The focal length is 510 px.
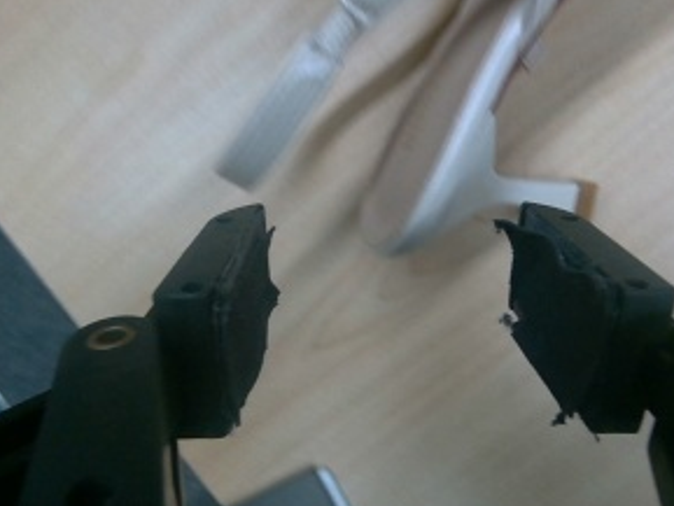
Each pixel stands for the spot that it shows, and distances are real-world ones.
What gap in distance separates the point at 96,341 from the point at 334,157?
13.5 centimetres

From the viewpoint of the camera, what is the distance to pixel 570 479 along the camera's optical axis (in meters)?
0.181

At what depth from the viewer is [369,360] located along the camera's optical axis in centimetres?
19.6

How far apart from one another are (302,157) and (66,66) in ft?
0.363

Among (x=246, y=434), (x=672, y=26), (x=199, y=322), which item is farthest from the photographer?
(x=246, y=434)

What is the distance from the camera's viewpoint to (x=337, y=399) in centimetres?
19.9

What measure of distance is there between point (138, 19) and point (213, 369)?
0.186 m

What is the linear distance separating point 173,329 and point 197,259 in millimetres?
14

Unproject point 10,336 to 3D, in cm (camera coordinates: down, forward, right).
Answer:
(17.5, 107.4, -67.7)

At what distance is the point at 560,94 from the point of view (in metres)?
0.178

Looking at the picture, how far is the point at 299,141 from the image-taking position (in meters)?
0.199

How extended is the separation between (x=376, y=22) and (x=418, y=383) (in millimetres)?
138

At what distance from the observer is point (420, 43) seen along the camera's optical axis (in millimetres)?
188

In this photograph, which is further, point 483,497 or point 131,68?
point 131,68

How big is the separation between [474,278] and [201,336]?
13.1cm

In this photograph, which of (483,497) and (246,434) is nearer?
(483,497)

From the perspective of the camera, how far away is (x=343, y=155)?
19.5 cm

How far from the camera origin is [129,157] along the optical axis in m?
0.213

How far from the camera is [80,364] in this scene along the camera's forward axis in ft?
0.224

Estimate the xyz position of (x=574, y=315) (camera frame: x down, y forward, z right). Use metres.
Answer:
(0.011, 0.083, 0.040)

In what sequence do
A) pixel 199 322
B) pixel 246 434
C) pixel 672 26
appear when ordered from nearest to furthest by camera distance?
1. pixel 199 322
2. pixel 672 26
3. pixel 246 434

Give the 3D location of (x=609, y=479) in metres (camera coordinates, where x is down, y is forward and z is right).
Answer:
(0.082, 0.178, 0.099)

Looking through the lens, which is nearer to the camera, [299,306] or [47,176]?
[299,306]
